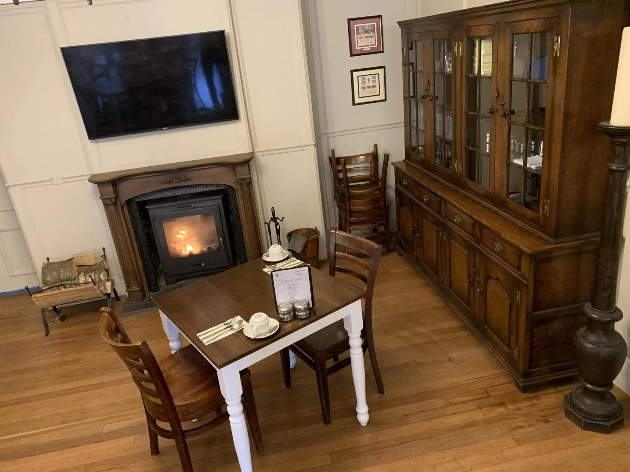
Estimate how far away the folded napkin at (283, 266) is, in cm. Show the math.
Endpoints: (264, 271), (299, 260)
Actual size: about 20.1 cm
Size in pixels = sqrt((299 - 264)^2 + (271 - 260)^2) = 37 px
Focal length: about 480 px
Distance = focal length * actual size / size in pixels = 480 * 20.1 / 37 = 260.8 cm
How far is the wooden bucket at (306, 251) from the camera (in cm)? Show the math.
Endpoints: (316, 227), (316, 268)
Actual size: about 33.9 cm
Size in pixels = 268 - 227 = 41 px
Distance = focal length * actual size / size in pixels = 480 * 33.9 / 41 = 396.9 cm
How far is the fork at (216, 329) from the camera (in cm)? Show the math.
Endpoints: (199, 338), (241, 318)
Actual size: about 20.2 cm
Size in pixels = sqrt((241 - 199)^2 + (338 - 318)^2) = 47 px
Distance = focal length * actual size / size in pixels = 480 * 20.2 / 47 = 206.3 cm
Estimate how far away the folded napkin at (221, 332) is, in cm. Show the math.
Endpoints: (200, 341), (245, 321)
Actual size: about 20.6 cm
Size in pixels = sqrt((245 - 200)^2 + (341 - 321)^2) = 49 px
Distance = focal length * actual size / size in pixels = 480 * 20.6 / 49 = 201.8 cm
